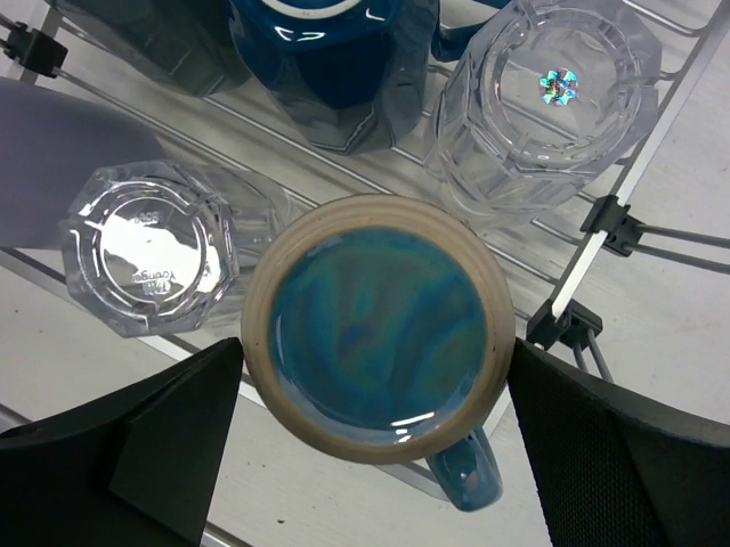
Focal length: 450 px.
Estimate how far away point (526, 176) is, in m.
0.155
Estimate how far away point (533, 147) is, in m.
0.152
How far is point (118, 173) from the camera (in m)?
0.158
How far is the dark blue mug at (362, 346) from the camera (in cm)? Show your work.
Real size: about 8.0 cm
Edges: (241, 337), (509, 359)
Size in the image = sqrt((509 - 241)^2 + (359 - 337)^2) = 269 px
Depth = focal length * real size / size in the image = 450 * 8.0 / 269 = 13.4 cm
